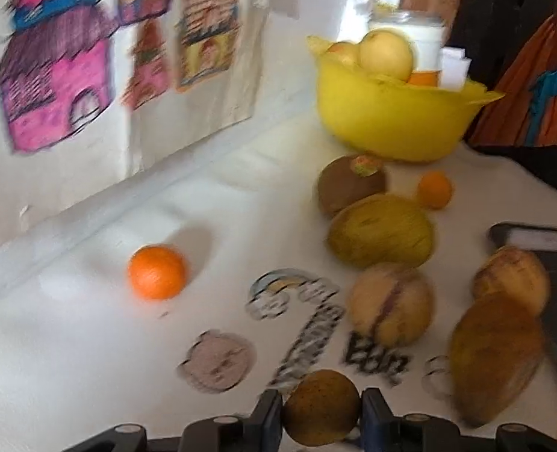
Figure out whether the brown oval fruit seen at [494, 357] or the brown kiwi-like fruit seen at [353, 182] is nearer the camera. The brown oval fruit
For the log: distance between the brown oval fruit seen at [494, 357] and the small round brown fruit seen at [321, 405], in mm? About 109 millimetres
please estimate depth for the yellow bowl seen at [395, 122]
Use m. About 0.418 metres
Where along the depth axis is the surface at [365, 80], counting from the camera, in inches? About 15.6 inches
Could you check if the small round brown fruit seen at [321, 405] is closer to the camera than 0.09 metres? No
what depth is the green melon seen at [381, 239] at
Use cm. About 27.0 centimetres
